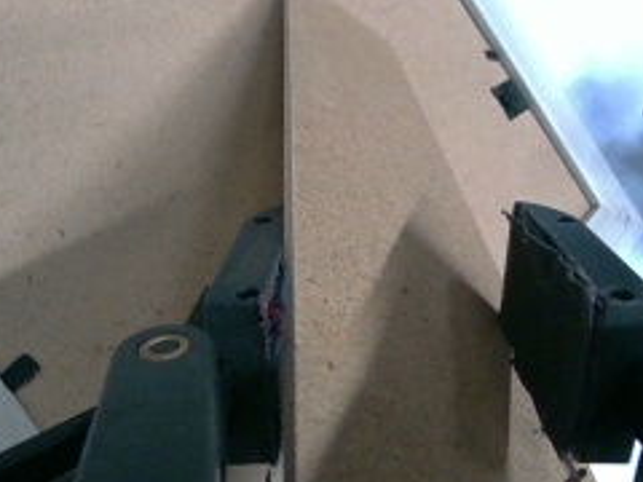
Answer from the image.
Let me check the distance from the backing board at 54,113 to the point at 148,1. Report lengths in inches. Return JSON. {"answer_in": 1.7}
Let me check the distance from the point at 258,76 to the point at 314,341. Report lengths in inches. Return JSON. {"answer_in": 4.4}
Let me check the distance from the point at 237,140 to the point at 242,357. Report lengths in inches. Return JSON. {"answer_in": 3.6}
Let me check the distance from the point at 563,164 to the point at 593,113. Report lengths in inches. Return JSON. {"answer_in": 3.1}
